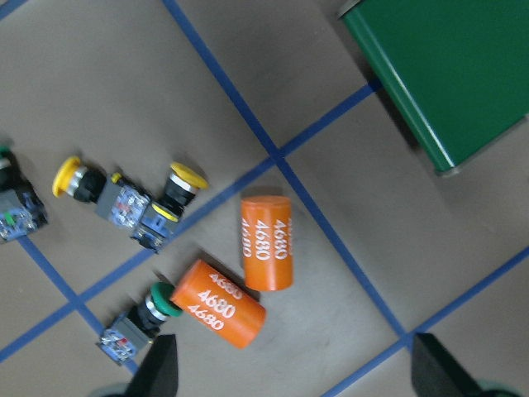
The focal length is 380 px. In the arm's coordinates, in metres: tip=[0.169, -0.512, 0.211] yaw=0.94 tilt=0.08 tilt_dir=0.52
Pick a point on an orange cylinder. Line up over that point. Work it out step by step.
Orange cylinder: at (204, 293)
Spot straight below the gripper: (265, 238)
Offset right in the picture ≈ -0.054 m
Offset up in the picture ≈ -0.047 m
Picture right, in the arm's axes = (cos(yaw), sin(yaw)) = (cos(0.94), sin(0.94)) = (0.590, 0.808)
Picture up, in the arm's axes = (-sin(yaw), cos(yaw)) = (-0.808, 0.590)
Move = offset right · picture right + offset up · picture up = -0.054 · (0.590, 0.808) + (-0.047) · (-0.808, 0.590) = (0.006, -0.071) m
Target = tip + move = (0.169, -0.512) + (0.006, -0.071) = (0.175, -0.583) m
Length of the move = √(0.006² + (-0.071)²) = 0.071 m
Already lined up (within 0.02 m)? 0.071 ≥ 0.02, so no
